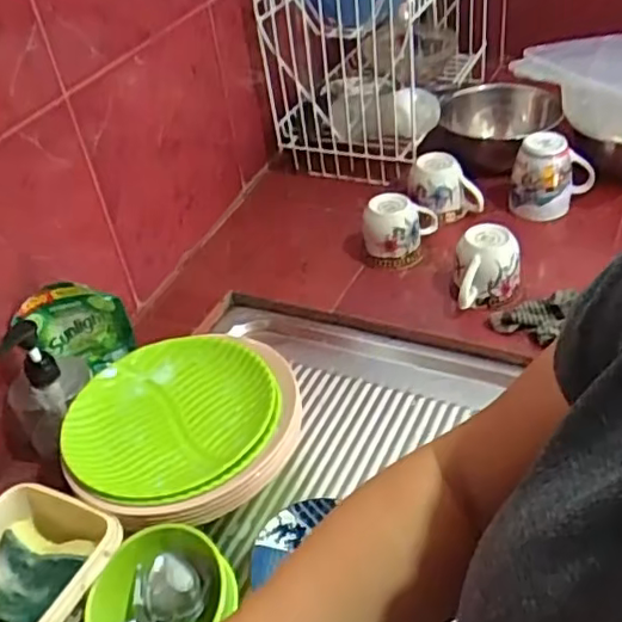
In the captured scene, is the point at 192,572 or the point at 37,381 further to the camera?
the point at 37,381

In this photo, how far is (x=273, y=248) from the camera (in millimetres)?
958

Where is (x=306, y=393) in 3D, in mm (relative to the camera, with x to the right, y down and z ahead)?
(-5, 92, 796)

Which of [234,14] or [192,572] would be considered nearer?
[192,572]

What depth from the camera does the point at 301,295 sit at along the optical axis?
902 mm

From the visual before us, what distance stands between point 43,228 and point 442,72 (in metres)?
0.769

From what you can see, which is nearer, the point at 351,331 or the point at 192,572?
the point at 192,572

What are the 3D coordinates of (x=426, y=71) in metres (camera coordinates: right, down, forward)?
(0.196, -0.407, 1.178)

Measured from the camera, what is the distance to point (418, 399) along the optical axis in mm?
764

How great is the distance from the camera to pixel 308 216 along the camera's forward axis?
1.009 meters

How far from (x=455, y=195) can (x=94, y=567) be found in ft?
2.112

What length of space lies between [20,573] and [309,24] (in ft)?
2.384

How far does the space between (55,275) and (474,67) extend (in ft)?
2.795

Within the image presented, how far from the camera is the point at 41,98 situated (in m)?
0.689

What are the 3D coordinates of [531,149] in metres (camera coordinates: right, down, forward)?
(0.290, -0.211, 0.912)

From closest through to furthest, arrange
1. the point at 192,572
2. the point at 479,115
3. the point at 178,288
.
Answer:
the point at 192,572, the point at 178,288, the point at 479,115

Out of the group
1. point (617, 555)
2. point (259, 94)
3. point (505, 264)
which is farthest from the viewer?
point (259, 94)

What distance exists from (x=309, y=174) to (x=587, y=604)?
3.018 feet

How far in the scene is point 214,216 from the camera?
1.003 meters

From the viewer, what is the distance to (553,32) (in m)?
1.283

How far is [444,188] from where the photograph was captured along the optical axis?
3.086 feet

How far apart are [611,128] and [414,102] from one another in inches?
10.26

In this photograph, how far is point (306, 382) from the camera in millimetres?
807
